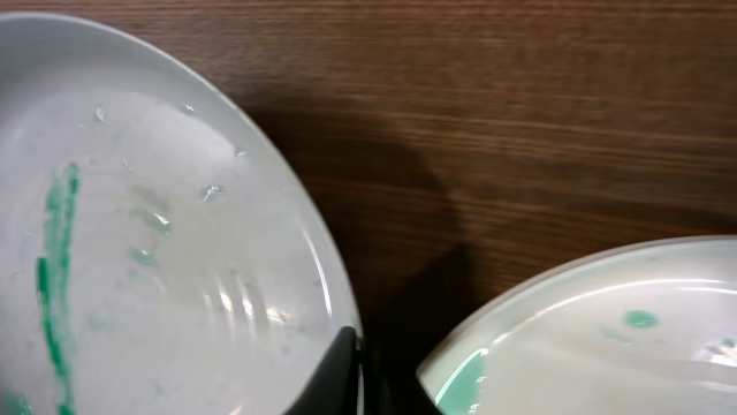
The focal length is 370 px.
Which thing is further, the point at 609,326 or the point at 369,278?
the point at 369,278

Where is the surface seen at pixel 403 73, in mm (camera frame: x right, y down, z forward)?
(13, -45, 127)

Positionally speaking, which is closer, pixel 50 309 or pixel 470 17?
pixel 470 17

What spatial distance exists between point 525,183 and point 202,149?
106 mm

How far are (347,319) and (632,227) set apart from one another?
94mm

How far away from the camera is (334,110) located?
13.2 centimetres

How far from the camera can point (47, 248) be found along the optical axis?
14.1 cm

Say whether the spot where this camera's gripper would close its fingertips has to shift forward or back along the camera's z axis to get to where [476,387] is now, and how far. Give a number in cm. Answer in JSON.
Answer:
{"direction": "forward", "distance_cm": 1.9}

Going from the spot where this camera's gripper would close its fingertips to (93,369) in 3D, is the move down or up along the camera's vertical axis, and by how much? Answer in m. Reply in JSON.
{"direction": "down", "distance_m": 0.027}

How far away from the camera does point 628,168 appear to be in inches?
4.47

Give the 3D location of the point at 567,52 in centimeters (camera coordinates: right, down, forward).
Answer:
(6.4, -4.8, 11.7)

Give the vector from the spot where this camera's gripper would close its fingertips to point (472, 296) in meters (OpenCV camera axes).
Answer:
(0.036, -0.005, 0.028)

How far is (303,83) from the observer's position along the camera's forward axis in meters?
0.13

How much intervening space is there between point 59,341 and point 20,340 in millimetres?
19

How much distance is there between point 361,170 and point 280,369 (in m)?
0.07

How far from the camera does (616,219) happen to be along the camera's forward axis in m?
0.11

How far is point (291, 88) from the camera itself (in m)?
0.14

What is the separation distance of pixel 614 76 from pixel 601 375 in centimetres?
8.9

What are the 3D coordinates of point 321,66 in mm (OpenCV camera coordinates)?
(-15, -50, 133)

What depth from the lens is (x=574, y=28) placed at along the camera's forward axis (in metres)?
0.12

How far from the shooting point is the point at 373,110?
0.13 meters

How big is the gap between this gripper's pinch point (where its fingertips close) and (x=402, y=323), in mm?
36

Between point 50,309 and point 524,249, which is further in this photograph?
point 50,309

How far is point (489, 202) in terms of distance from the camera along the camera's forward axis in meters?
0.12

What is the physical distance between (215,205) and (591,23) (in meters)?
0.13
